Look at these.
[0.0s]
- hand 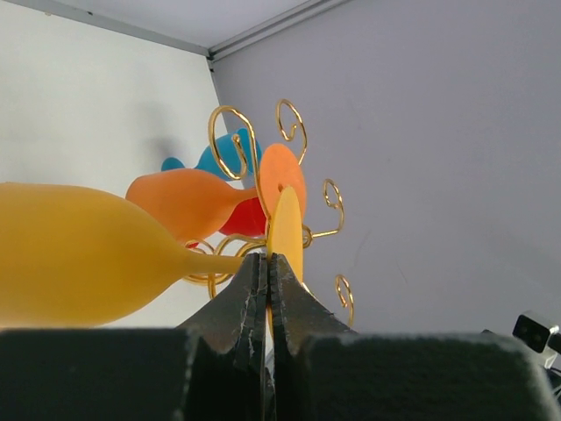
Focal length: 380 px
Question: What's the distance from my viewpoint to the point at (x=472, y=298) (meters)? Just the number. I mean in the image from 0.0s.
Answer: 0.840

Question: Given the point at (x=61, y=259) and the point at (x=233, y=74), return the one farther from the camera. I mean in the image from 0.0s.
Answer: point at (x=233, y=74)

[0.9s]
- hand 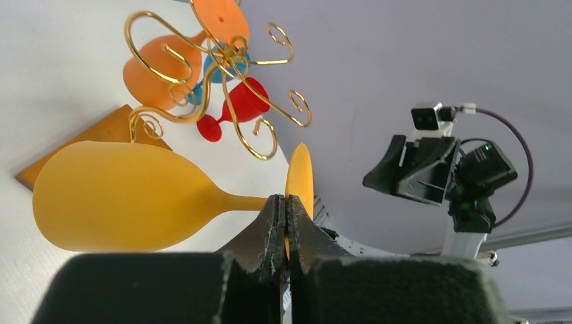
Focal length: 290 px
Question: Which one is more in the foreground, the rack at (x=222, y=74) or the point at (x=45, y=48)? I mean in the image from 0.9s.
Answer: rack at (x=222, y=74)

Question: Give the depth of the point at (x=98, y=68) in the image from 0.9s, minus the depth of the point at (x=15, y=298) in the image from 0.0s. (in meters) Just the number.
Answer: 0.375

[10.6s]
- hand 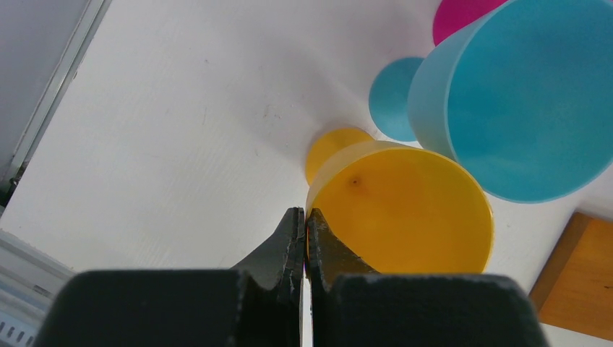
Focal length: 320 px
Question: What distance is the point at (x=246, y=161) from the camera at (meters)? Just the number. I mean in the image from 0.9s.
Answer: 0.785

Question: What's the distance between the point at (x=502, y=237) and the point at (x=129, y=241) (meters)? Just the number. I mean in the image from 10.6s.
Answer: 0.395

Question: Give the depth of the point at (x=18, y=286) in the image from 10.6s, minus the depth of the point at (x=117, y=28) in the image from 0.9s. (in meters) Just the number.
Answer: -0.272

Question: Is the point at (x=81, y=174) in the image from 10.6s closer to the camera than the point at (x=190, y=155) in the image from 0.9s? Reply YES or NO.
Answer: YES

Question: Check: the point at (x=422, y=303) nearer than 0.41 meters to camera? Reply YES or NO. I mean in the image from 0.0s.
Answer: NO

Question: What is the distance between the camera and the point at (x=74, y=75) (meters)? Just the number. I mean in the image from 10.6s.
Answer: 0.295

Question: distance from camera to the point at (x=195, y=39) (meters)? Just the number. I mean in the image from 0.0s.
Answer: 0.857

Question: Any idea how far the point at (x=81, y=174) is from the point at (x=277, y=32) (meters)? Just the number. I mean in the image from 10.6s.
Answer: 0.242

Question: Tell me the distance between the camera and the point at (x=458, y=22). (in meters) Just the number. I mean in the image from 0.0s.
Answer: 0.746

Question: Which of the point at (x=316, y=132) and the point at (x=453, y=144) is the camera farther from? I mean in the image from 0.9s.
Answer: point at (x=316, y=132)

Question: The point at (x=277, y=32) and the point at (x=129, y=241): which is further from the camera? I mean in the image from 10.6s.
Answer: point at (x=129, y=241)

